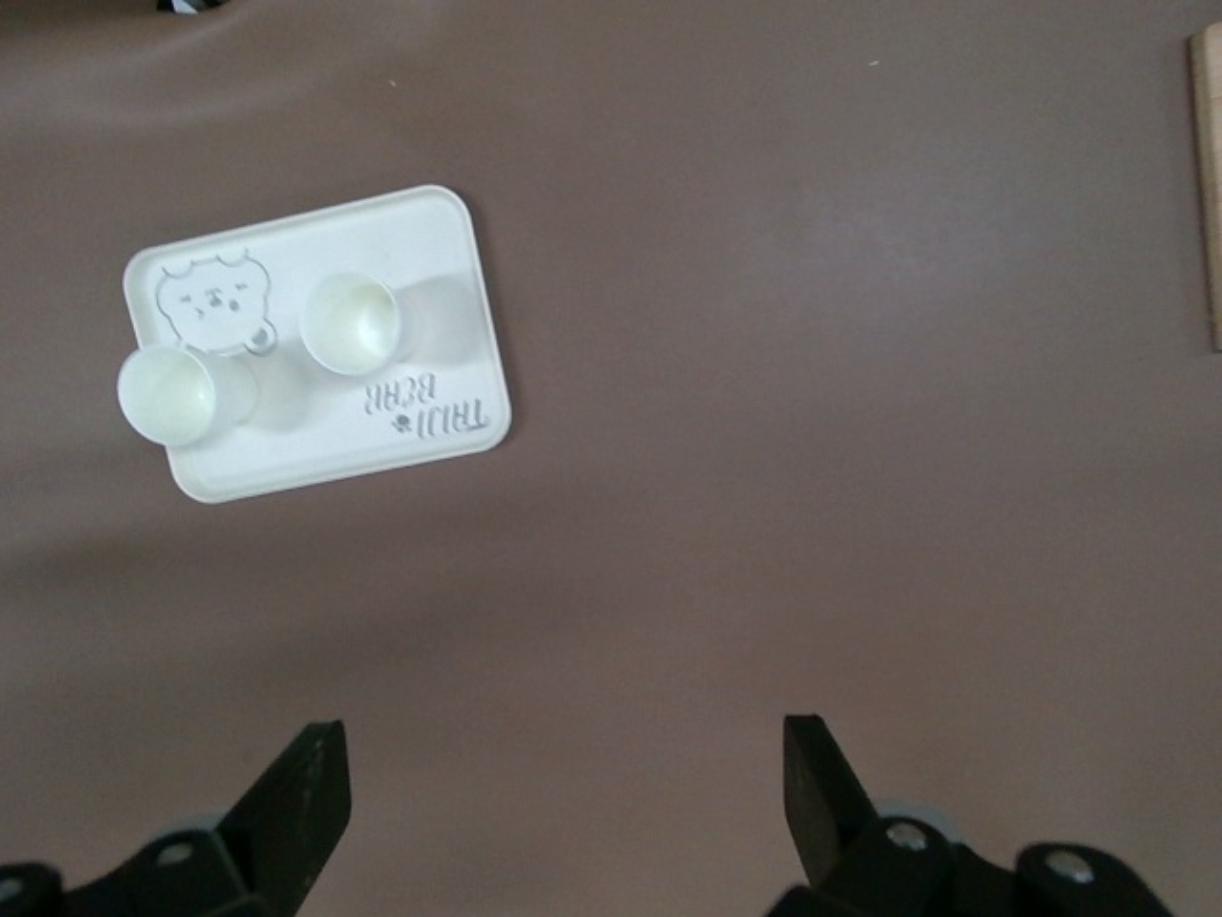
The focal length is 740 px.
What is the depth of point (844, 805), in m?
0.114
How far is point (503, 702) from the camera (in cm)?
66.1
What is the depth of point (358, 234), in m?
0.618
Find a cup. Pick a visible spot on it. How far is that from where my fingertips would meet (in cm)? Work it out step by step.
Where the fingertips would meet: at (567, 730), depth ≈ 16.4 cm
Cup: at (180, 392), depth ≈ 58.9 cm
Ahead = object depth − fingertip depth = 58.9 − 16.4 = 42.5 cm
Right of the fingertips ≈ -33.8 cm
Down from the fingertips ≈ -11.5 cm
Straight-line distance = √(ahead² + right² + down²) = √(42.5² + (-33.8)² + (-11.5)²) = 55.5 cm
